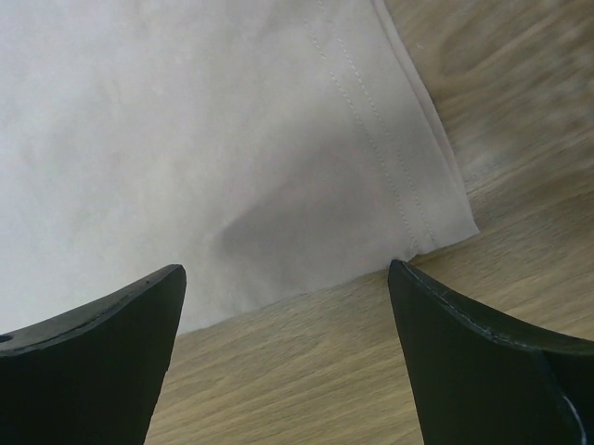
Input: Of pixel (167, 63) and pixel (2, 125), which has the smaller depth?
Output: pixel (167, 63)
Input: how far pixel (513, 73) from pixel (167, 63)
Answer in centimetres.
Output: around 12.9cm
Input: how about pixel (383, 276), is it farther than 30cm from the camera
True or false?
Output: false
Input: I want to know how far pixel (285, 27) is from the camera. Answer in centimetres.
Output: around 13.3cm
